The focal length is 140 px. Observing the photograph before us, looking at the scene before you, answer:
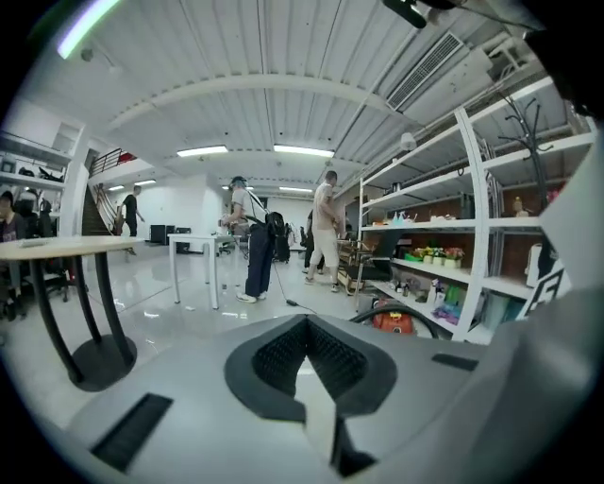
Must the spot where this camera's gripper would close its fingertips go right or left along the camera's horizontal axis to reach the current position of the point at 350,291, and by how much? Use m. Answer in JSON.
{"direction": "right", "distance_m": 0.701}

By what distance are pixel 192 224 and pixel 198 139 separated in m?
2.955

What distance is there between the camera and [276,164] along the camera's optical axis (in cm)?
402.7

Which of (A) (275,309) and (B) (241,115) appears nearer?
(A) (275,309)

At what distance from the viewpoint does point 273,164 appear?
397.6 cm

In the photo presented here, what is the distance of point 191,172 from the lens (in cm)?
408.2

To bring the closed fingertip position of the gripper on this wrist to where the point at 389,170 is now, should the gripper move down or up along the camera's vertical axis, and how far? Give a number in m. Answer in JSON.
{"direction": "up", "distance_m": 1.131}

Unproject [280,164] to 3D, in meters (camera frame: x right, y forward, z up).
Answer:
(-0.743, 4.044, 2.387)

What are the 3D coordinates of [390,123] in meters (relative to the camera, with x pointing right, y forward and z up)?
(1.546, 1.908, 2.164)

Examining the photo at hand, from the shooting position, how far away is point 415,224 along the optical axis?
4.386ft

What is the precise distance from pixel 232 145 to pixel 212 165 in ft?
4.992

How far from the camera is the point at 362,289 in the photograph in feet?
7.059

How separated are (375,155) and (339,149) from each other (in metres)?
0.937

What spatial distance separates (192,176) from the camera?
13.525 feet

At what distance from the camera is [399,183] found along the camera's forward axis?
5.854 feet

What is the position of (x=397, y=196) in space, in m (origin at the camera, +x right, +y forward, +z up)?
(1.243, 1.669, 0.622)

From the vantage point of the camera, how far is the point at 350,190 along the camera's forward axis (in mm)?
4610

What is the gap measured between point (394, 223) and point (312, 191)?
4157 mm

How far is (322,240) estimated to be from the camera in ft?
7.557

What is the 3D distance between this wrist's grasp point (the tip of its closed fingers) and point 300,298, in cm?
188.2

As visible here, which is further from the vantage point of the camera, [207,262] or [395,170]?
[207,262]

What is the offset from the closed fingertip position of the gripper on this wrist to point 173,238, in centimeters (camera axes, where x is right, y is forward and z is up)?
(-140.1, 108.5, 9.4)

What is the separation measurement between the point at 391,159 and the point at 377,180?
95.6cm

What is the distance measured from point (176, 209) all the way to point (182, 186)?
2.840ft

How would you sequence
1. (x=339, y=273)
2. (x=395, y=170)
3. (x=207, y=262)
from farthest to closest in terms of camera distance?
(x=339, y=273), (x=207, y=262), (x=395, y=170)

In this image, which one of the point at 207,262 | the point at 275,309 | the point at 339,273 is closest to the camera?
the point at 275,309

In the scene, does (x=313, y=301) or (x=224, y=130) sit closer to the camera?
(x=313, y=301)
